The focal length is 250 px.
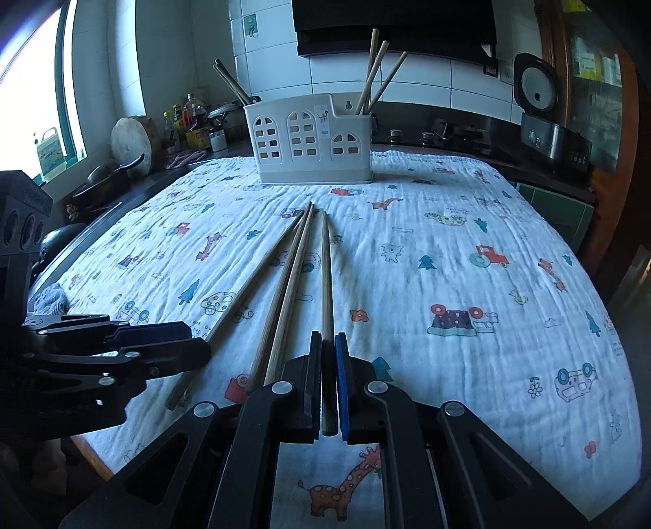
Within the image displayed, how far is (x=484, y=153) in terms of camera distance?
0.638 meters

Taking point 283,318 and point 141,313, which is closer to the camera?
point 283,318

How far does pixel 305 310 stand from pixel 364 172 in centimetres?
26.3

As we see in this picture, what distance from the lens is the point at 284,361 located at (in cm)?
14.6

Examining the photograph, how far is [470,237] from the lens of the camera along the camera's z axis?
0.752 feet

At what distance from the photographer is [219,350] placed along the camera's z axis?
0.155 m

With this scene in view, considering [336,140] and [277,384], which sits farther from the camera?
[336,140]

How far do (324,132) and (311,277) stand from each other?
23.7cm

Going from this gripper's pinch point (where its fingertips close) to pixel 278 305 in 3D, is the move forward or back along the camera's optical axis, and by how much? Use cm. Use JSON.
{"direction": "forward", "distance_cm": 4.9}

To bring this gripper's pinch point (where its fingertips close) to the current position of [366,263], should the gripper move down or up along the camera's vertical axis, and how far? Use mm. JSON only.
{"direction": "up", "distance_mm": 49}

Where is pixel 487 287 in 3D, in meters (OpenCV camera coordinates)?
(0.134, 0.009, 0.175)

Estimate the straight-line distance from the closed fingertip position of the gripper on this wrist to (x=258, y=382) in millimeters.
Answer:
47

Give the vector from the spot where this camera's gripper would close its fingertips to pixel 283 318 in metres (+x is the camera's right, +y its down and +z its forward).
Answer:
(-0.029, -0.009, 0.037)

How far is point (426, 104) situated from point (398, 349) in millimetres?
1198

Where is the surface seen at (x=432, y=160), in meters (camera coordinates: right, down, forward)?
(0.231, -0.250, 0.460)

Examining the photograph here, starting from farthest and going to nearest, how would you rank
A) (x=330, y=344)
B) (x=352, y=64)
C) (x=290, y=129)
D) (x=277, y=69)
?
1. (x=277, y=69)
2. (x=352, y=64)
3. (x=290, y=129)
4. (x=330, y=344)

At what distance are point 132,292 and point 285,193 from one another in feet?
0.827

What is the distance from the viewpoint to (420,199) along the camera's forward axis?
1.006ft

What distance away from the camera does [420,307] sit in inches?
6.64

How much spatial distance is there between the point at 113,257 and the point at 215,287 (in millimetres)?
238

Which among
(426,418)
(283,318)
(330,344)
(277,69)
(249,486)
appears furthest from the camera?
(277,69)

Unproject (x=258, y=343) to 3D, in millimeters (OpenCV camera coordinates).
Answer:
(-44, 44, 159)

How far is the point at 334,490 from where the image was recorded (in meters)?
0.088

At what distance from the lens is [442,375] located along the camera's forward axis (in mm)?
128

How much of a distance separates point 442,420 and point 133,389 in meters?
0.124

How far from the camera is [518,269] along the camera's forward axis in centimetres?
18.7

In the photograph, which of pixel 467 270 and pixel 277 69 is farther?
pixel 277 69
